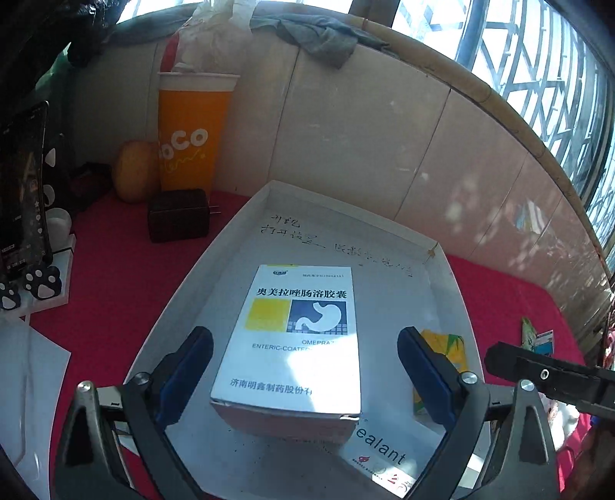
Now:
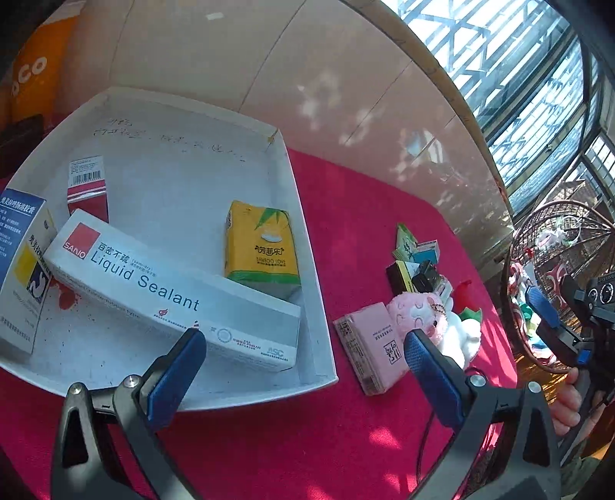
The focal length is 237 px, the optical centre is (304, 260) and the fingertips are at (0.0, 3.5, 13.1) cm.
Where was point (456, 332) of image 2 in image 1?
[562, 415]
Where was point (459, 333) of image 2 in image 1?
[564, 416]
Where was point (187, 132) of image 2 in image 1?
[356, 242]
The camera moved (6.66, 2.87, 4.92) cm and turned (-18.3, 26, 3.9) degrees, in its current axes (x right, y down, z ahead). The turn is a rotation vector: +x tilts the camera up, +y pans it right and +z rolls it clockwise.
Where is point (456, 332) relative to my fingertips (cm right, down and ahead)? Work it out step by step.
Same point in image 1: (562, 415)
Lens distortion: too large to triangulate
Depth ≈ 23.1 cm
Right of the camera ≈ 18.2 cm
Down from the camera ≈ 8.6 cm
From the fingertips = (right, down, depth) - fingertips = (18.2, 8.6, 23.1) - (0.0, 3.5, 13.1) = (18.2, 5.1, 10.0) cm
Would the fingertips close on that exact spot? no
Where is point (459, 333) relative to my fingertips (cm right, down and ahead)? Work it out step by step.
Same point in image 1: (564, 416)
Lens distortion: too large to triangulate
Depth ≈ 23.1 cm
Right of the camera ≈ 18.6 cm
Down from the camera ≈ 8.8 cm
From the fingertips = (right, down, depth) - fingertips = (18.6, 8.8, 23.1) - (0.0, 3.5, 13.1) = (18.6, 5.3, 10.0) cm
Would the fingertips close on that exact spot? no
